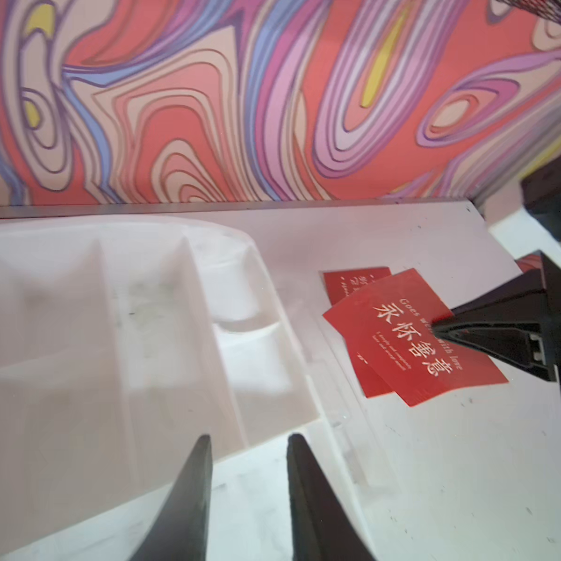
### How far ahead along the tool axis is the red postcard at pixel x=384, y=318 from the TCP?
17.7 cm

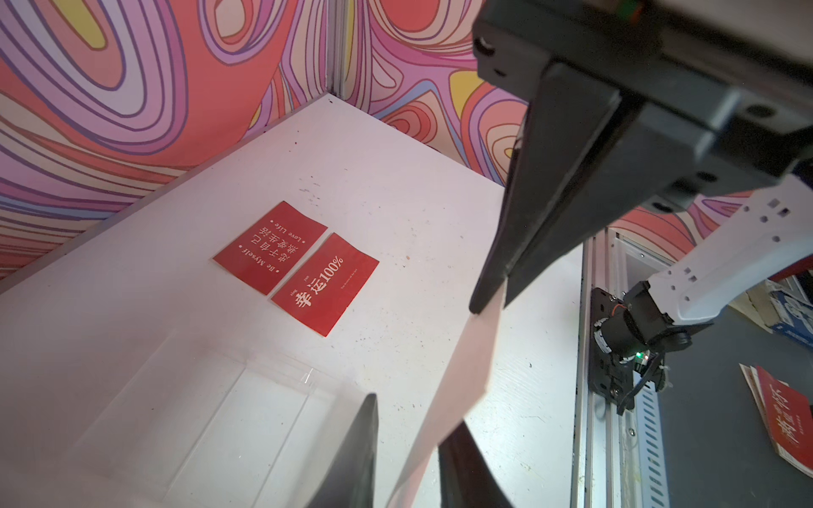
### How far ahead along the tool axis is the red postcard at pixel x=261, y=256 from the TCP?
32.0 cm

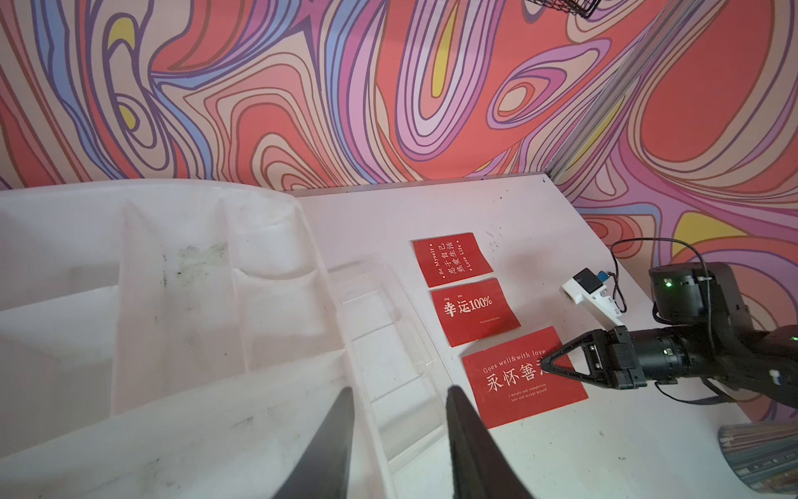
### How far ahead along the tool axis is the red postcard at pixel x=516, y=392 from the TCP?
22.5 cm

